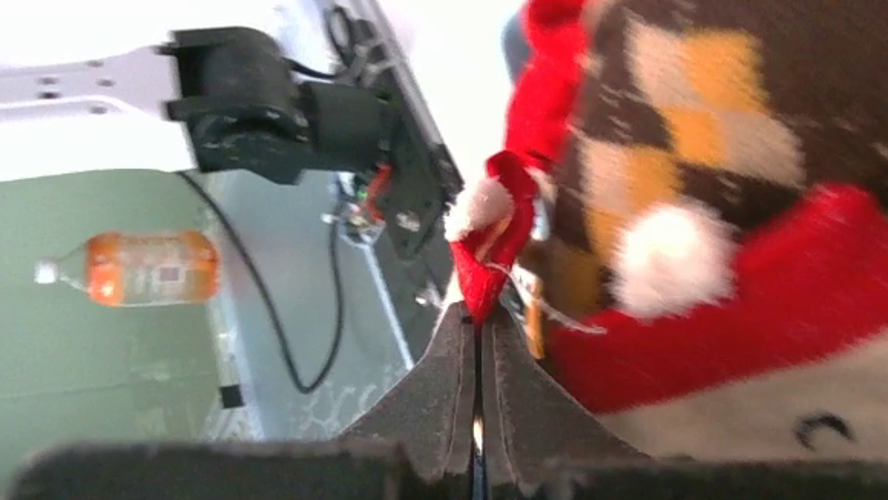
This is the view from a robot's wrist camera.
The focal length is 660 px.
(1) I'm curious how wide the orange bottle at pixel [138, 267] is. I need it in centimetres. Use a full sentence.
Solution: The width across the orange bottle at pixel [138, 267] works out to 9.0cm.
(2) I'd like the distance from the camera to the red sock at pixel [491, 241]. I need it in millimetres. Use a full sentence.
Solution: The range from the camera to the red sock at pixel [491, 241] is 132mm.
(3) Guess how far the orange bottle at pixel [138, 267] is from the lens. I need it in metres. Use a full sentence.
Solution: Measured from the camera, the orange bottle at pixel [138, 267] is 0.814m away.
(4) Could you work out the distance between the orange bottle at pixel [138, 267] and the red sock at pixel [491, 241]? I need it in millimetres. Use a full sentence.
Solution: The segment joining the orange bottle at pixel [138, 267] and the red sock at pixel [491, 241] has a length of 808mm.
